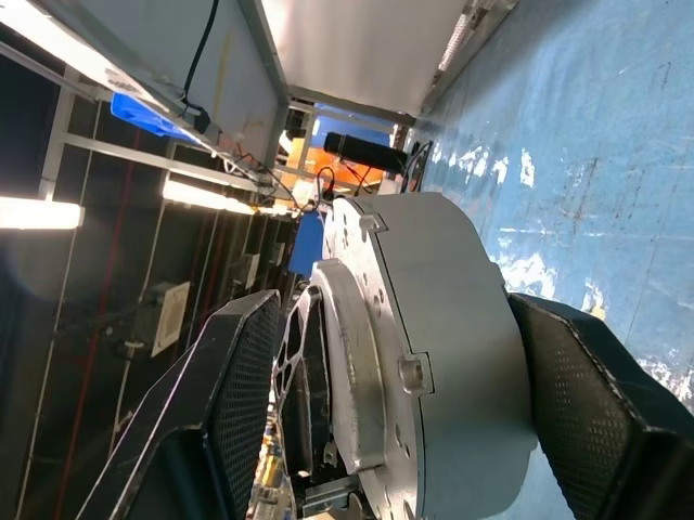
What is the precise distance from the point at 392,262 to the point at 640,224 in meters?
0.207

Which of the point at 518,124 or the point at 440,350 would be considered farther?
the point at 518,124

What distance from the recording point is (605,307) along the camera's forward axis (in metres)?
0.238

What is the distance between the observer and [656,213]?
220mm

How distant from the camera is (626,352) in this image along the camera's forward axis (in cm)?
6.8

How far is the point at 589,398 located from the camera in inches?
2.63

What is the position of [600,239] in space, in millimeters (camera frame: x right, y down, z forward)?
(157, -13, 258)

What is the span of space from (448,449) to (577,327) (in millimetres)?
32

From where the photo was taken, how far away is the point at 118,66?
0.461 metres

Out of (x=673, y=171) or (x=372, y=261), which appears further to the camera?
(x=673, y=171)

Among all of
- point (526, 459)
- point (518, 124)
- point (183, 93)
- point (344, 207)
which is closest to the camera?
point (526, 459)

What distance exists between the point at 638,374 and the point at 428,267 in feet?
0.134

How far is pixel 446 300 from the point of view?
86 millimetres

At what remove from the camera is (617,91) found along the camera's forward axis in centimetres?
28.3

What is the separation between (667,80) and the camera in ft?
0.784

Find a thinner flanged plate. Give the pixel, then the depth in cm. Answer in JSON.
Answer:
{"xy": [347, 326], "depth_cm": 9.9}

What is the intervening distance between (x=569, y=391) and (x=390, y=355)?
32 mm

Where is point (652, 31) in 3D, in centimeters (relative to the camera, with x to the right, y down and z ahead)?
(19.4, -14.4, 26.4)
